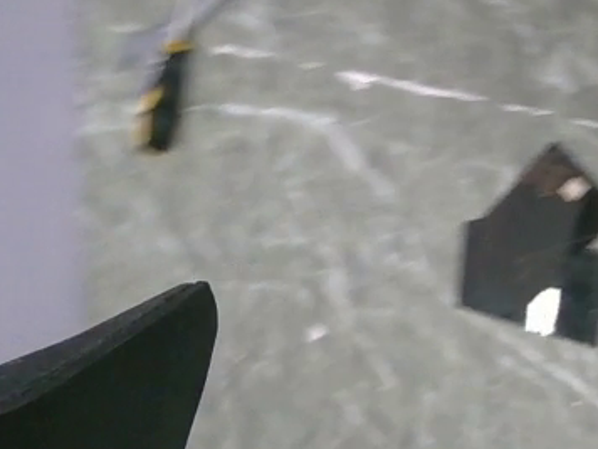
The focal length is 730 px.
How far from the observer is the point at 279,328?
0.538 meters

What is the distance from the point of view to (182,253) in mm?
594

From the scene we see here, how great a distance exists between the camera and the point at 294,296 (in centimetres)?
52.1

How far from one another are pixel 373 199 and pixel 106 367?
357 millimetres

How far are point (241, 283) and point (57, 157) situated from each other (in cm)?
20.8

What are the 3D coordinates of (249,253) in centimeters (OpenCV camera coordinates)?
(-3.3, 2.0, 54.4)

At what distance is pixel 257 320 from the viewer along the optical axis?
551 mm

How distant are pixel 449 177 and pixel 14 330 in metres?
0.424

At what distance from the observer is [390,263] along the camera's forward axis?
0.459m

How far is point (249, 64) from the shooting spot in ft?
1.662

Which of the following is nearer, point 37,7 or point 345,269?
point 345,269

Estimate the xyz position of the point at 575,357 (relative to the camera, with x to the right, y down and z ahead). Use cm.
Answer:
(15.3, 7.4, 38.4)

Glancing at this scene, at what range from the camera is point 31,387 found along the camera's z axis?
0.321ft

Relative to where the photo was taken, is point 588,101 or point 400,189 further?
point 400,189

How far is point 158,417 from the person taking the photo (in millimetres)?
129

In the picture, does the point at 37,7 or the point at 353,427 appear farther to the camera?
the point at 37,7

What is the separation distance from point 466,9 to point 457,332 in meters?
0.190
